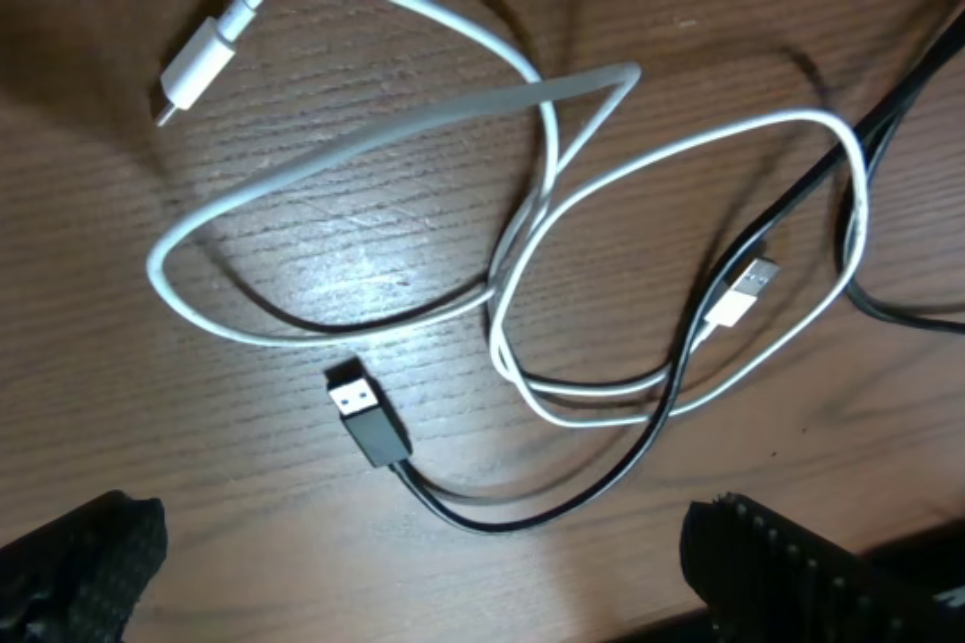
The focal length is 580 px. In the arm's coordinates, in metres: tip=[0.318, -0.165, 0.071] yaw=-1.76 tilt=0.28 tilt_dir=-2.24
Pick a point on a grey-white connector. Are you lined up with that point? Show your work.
Grey-white connector: pixel (206, 52)
Going straight down, the gripper lands at: (352, 286)
Error right in the picture ≈ -0.027 m
Error up in the picture ≈ 0.062 m
Picture right, in the arm's axes = (cos(yaw), sin(yaw)) = (cos(-1.76), sin(-1.76)) = (-0.188, -0.982)
Picture up, in the arm's axes = (-sin(yaw), cos(yaw)) = (0.982, -0.188)
Move = error right × picture right + error up × picture up = -0.027 × (-0.188, -0.982) + 0.062 × (0.982, -0.188) = (0.066, 0.015) m
Goal = tip + move = (0.318, -0.165) + (0.066, 0.015) = (0.384, -0.150) m
Length of the move = √(0.066² + 0.015²) = 0.068 m
Lined up (within 0.02 m)? 0.068 ≥ 0.02, so no
